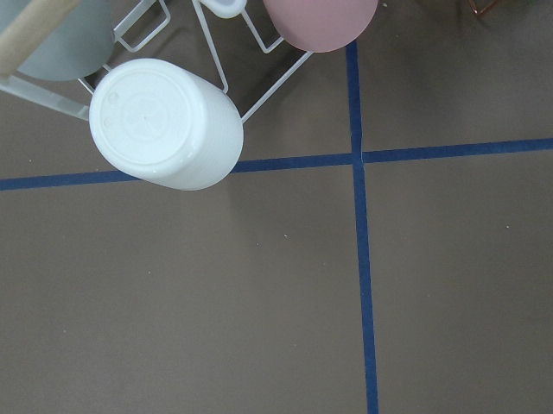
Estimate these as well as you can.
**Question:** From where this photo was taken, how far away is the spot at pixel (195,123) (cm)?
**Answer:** Depth: 19.3 centimeters.

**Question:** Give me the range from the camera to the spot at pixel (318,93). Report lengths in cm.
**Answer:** 34.6 centimeters.

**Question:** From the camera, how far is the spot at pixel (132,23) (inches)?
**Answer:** It's roughly 13.6 inches from the lens.

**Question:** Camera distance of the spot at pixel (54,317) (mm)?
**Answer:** Roughly 369 millimeters from the viewpoint.

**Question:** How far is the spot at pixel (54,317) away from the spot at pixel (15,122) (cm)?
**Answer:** About 18.1 centimeters apart.

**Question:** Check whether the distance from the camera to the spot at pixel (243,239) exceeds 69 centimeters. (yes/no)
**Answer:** no

